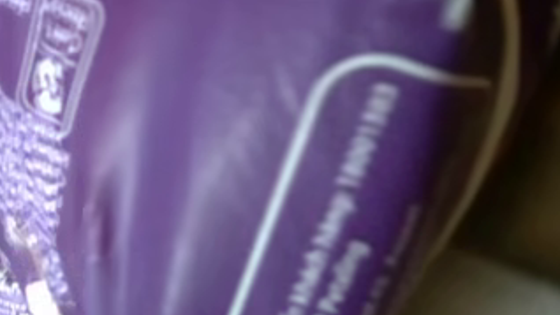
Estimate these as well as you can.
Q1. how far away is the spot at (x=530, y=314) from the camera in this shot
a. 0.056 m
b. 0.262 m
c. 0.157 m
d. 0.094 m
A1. d. 0.094 m

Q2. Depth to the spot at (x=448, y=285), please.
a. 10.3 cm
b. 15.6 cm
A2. a. 10.3 cm

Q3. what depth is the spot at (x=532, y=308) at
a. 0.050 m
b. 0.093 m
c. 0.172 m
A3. b. 0.093 m

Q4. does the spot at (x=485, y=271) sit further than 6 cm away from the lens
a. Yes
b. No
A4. a. Yes

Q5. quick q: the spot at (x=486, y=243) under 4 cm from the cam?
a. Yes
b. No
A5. b. No

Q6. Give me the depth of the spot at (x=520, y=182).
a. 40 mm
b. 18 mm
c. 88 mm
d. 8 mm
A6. c. 88 mm

